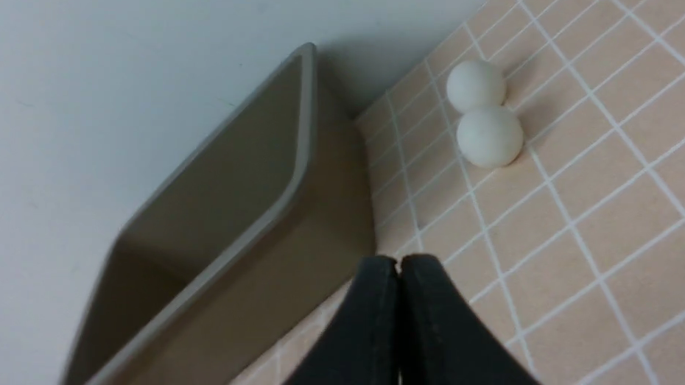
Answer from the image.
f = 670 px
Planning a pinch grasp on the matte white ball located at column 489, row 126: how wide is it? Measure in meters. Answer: 0.039 m
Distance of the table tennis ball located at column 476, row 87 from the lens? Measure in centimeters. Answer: 43.8 cm
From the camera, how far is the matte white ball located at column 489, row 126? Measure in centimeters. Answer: 39.4 cm
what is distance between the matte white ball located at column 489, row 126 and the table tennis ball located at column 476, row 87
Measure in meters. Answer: 0.051 m
